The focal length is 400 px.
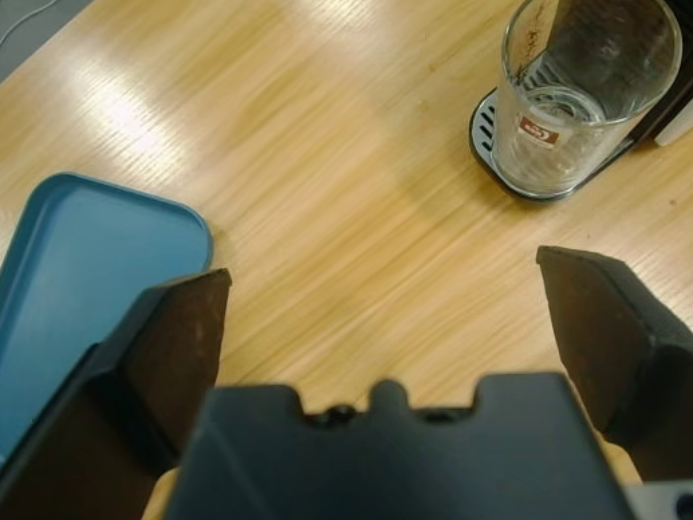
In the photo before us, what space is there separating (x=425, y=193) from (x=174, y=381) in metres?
0.229

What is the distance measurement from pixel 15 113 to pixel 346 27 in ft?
0.997

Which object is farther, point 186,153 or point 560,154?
point 186,153

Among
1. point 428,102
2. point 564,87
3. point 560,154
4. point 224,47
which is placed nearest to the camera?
point 560,154

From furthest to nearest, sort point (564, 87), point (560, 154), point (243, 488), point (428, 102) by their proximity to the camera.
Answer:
1. point (428, 102)
2. point (564, 87)
3. point (560, 154)
4. point (243, 488)

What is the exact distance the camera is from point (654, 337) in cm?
6.6

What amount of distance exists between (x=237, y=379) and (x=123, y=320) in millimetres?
219

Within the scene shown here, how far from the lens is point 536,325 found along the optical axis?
246mm

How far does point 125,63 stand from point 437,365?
0.359 meters

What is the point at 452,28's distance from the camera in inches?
12.03

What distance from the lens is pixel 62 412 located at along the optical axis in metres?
0.066

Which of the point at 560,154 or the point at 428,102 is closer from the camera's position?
the point at 560,154

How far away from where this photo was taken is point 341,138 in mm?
309

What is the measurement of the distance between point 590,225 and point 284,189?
21.7 cm

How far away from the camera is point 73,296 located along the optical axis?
0.334 meters

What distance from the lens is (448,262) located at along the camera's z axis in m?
0.270

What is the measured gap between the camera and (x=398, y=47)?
12.32 inches

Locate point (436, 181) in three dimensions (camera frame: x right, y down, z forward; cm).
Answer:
(6.4, -5.5, 28.4)

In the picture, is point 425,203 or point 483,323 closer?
point 483,323

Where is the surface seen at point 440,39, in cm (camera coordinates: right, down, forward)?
(7.0, -16.3, 30.6)

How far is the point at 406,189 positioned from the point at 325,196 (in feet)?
0.199

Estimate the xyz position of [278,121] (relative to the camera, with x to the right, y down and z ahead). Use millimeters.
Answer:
(-52, -106, 325)

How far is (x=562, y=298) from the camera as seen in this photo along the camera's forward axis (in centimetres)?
10.0
